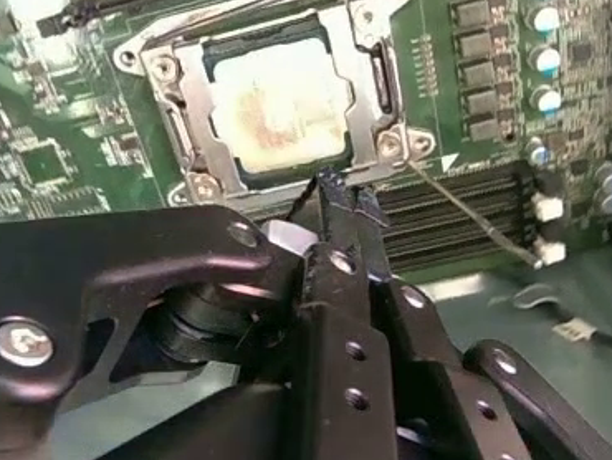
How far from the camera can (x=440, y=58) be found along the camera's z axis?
22.9 centimetres

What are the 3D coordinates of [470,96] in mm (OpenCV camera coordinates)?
(57, -46, 231)

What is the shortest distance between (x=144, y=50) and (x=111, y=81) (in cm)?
1.9

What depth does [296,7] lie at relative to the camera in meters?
0.22

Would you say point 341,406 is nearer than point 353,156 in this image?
Yes

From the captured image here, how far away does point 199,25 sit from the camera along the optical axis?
21.8 cm

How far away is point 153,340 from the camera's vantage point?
106 millimetres

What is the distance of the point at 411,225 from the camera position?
0.853ft

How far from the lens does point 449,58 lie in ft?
0.75

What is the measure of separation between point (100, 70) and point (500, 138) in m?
0.14

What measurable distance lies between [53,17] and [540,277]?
0.20 m

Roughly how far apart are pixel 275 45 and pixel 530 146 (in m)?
0.10

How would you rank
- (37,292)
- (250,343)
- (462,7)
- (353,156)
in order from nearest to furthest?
1. (37,292)
2. (250,343)
3. (462,7)
4. (353,156)

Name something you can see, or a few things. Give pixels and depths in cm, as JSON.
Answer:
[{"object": "thin metal lever", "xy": [502, 240], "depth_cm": 26.2}, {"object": "cpu cover", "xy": [186, 91], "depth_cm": 22.5}]

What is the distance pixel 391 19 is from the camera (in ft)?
0.73

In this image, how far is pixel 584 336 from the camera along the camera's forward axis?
0.23 meters

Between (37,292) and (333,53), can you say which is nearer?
(37,292)

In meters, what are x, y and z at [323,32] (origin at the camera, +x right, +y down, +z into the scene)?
(0.006, -0.065, 0.219)
